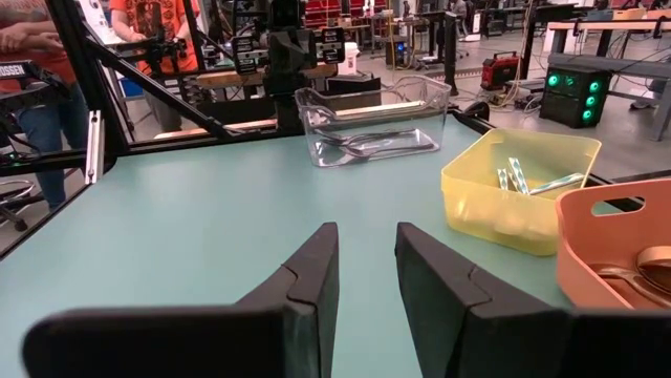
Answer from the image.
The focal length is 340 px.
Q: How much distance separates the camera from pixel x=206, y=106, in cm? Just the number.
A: 189.6
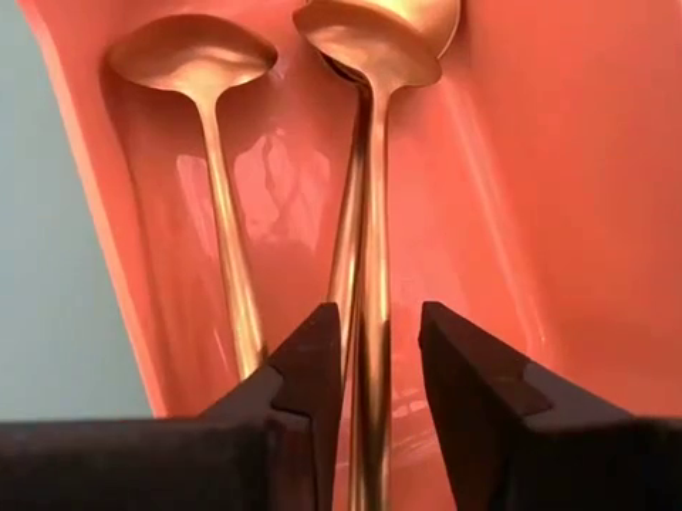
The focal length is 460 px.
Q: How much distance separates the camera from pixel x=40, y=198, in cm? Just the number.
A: 15.2
